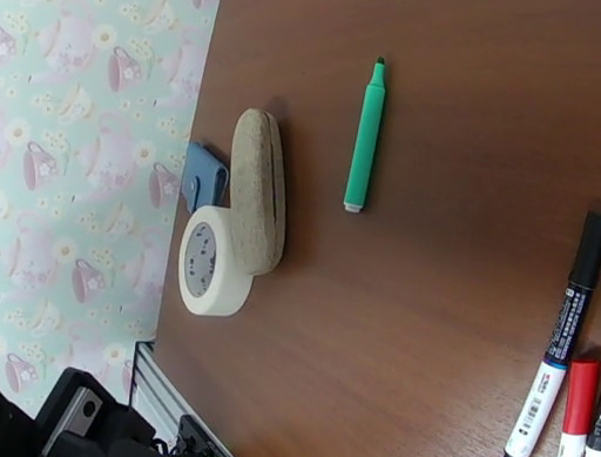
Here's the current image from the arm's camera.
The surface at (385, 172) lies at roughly 36.6cm from the camera.
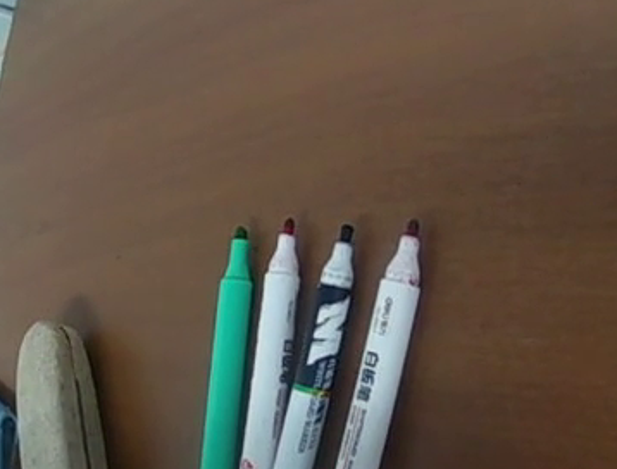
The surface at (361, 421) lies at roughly 26.3cm from the camera.
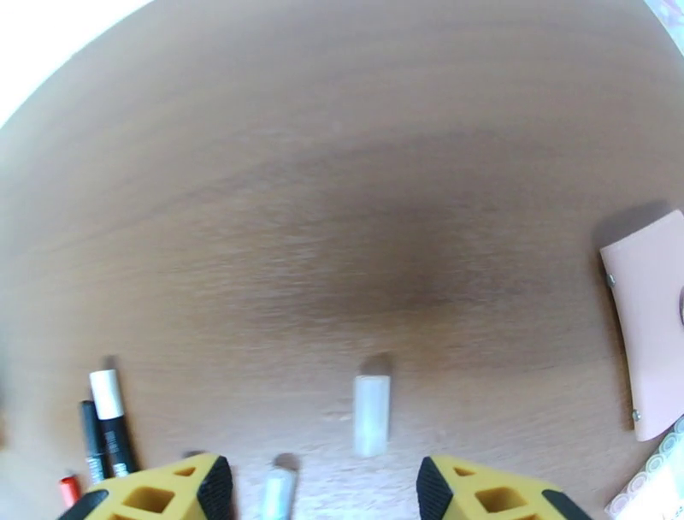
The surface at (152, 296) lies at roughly 20.0cm from the camera.
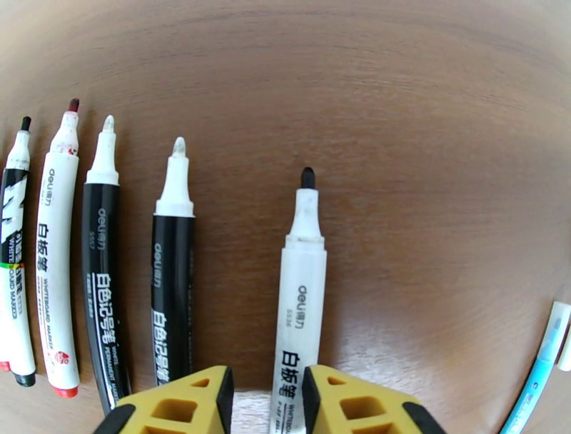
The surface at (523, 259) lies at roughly 10.7cm from the camera.
